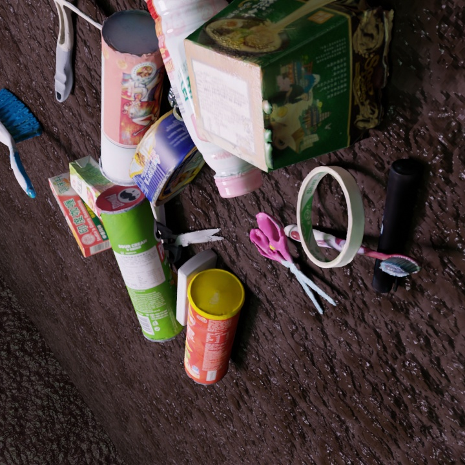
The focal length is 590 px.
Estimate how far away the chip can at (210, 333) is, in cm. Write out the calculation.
Opposite edges: (216, 268), (211, 384)
Physical span across the view: about 16.0 cm
Span in the image = sqrt((216 - 211)^2 + (384 - 268)^2) = 116 px
Distance = focal length * physical span / span in the image = 590 * 16.0 / 116 = 81.4 cm
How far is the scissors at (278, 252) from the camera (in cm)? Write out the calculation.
Opposite edges: (256, 222), (323, 311)
Physical span across the view: about 11.5 cm
Span in the image = sqrt((323 - 256)^2 + (311 - 222)^2) = 111 px
Distance = focal length * physical span / span in the image = 590 * 11.5 / 111 = 61.1 cm
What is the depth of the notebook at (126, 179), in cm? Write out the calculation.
Opposite edges: (101, 136), (165, 224)
Physical span across the view: about 16.9 cm
Span in the image = sqrt((165 - 101)^2 + (224 - 136)^2) = 109 px
Distance = focal length * physical span / span in the image = 590 * 16.9 / 109 = 91.5 cm
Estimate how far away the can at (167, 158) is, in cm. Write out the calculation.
Opposite edges: (135, 184), (190, 137)
Physical span across the view: about 8.0 cm
Span in the image = sqrt((190 - 135)^2 + (184 - 137)^2) = 72 px
Distance = focal length * physical span / span in the image = 590 * 8.0 / 72 = 65.6 cm
